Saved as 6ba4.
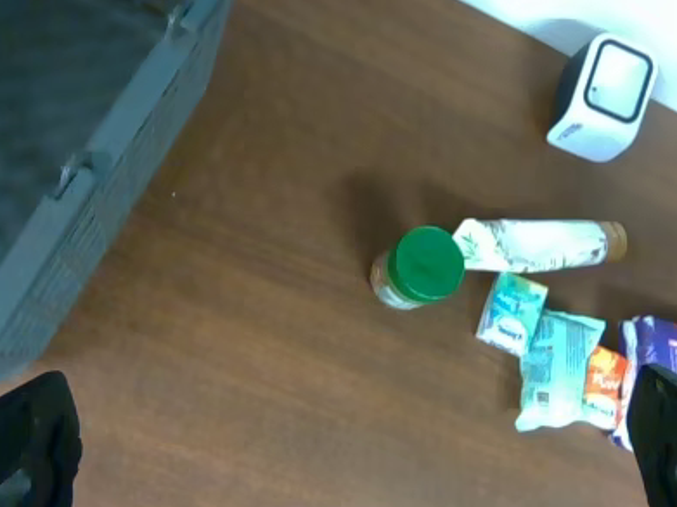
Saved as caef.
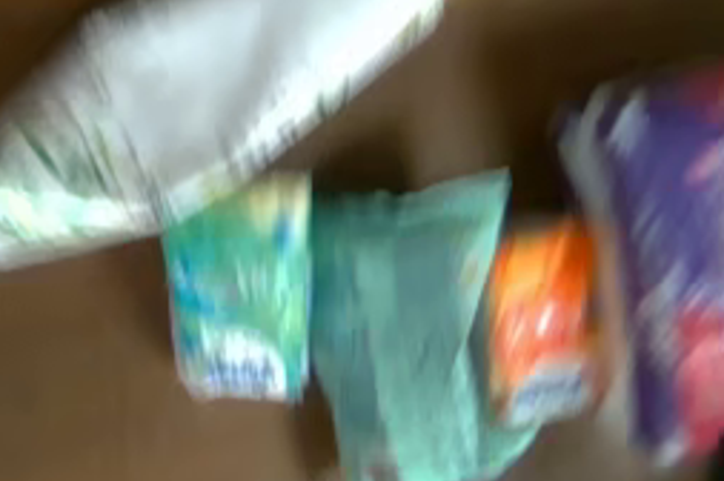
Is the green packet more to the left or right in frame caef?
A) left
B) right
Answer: A)
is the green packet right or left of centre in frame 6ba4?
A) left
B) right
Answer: B)
